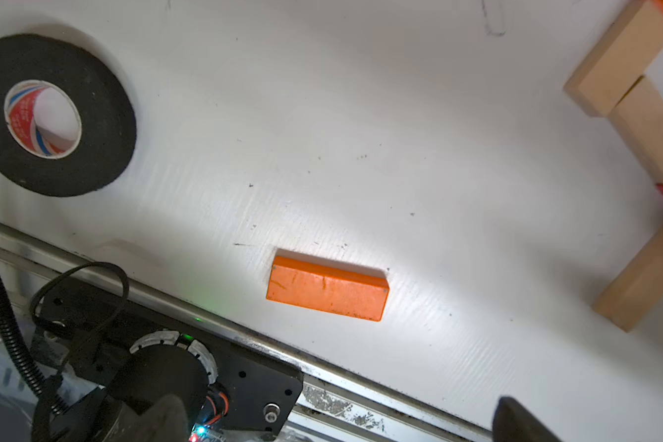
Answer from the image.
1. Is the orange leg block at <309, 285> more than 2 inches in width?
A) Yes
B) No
B
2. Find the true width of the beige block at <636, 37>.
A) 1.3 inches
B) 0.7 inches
A
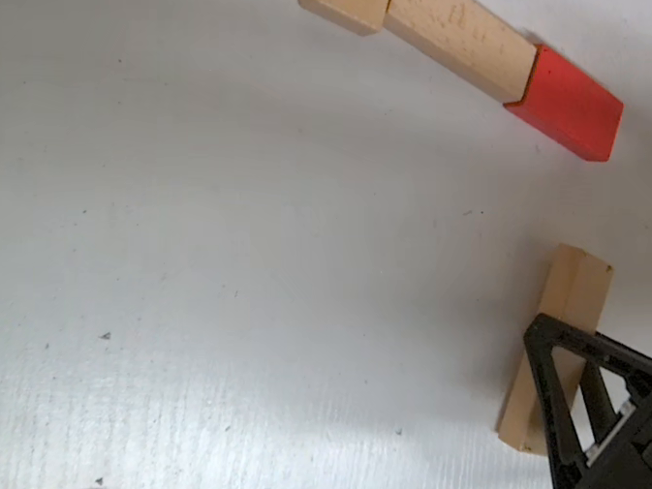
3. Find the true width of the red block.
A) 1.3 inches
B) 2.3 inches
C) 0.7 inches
A
